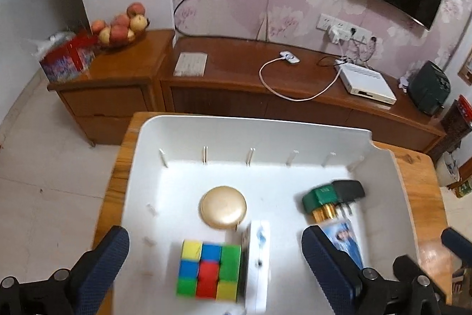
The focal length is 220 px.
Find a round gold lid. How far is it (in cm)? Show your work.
Pixel: (223, 207)
Endpoints: (198, 207), (246, 207)
Apparent size = 246 - 198 = 48 px
True size ≈ 5.7 cm
Depth = focal length * true size / apparent size = 220 * 5.7 / 48 = 26.1 cm
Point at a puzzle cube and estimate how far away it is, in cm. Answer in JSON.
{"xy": [209, 269], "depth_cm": 18.2}
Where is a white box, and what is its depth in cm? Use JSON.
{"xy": [258, 267], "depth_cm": 18.3}
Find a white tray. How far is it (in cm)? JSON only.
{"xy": [248, 132], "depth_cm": 24.5}
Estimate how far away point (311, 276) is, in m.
0.227
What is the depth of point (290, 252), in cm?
24.3
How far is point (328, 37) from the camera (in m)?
0.907
